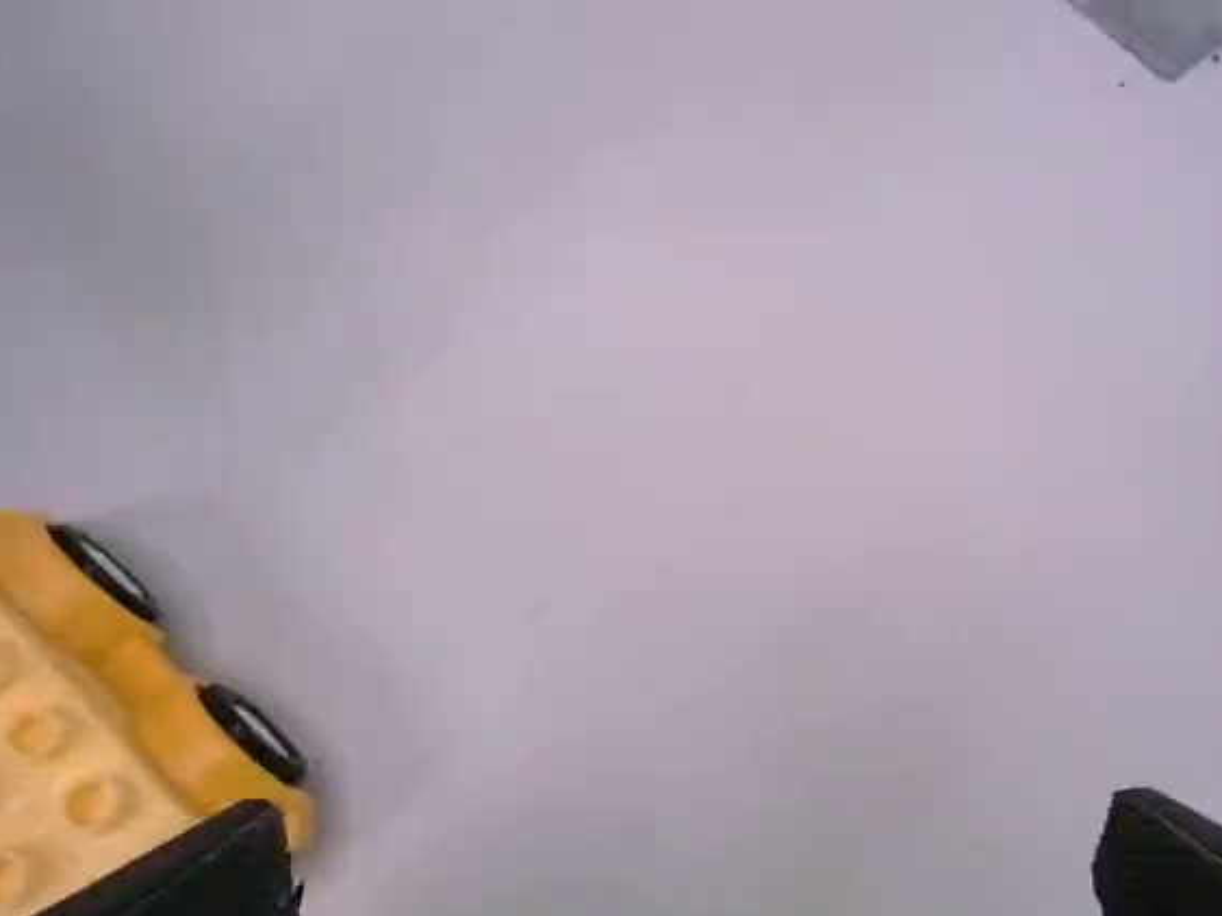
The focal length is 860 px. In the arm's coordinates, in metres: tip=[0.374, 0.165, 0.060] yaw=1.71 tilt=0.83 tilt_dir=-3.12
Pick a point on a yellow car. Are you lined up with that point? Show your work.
Yellow car: at (122, 749)
Where the gripper would land if it went straight down: (644, 850)
Error right in the picture ~ -0.093 m
Error up in the picture ~ 0.016 m
Picture right, in the arm's axes = (cos(yaw), sin(yaw)) = (cos(1.71), sin(1.71)) = (-0.139, 0.990)
Picture up, in the arm's axes = (-sin(yaw), cos(yaw)) = (-0.990, -0.139)
Move = error right * picture right + error up * picture up = -0.093 * (-0.139, 0.990) + 0.016 * (-0.990, -0.139) = (-0.003, -0.094) m
Goal = tip + move = (0.374, 0.165) + (-0.003, -0.094) = (0.371, 0.071) m
Distance to move = sqrt((-0.003)**2 + (-0.094)**2) = 0.094 m
Lined up (within 0.02 m)? 0.094 >= 0.02, so no
